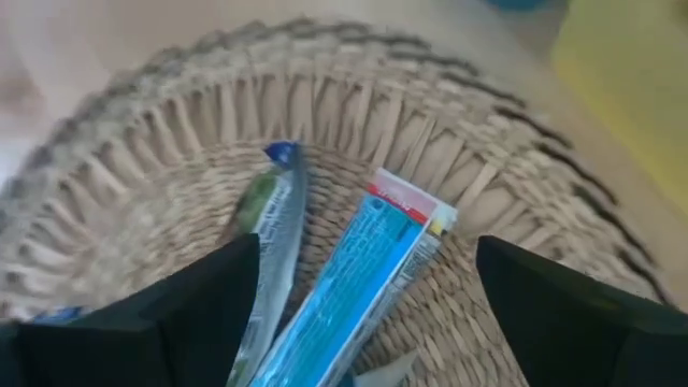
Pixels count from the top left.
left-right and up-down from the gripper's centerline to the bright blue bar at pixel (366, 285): Left: 0 centimetres and down: 3 centimetres.
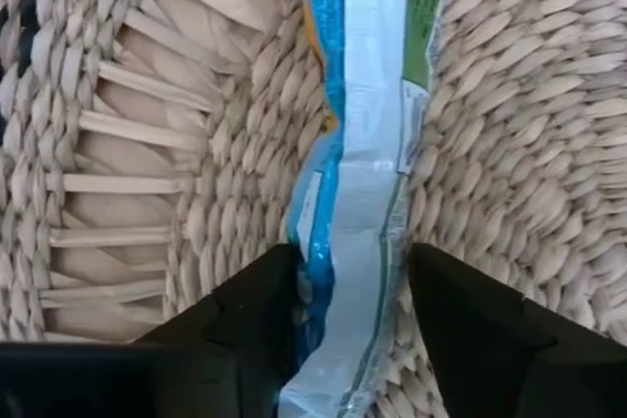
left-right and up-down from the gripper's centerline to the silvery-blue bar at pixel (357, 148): Right: 0 centimetres and up: 3 centimetres.
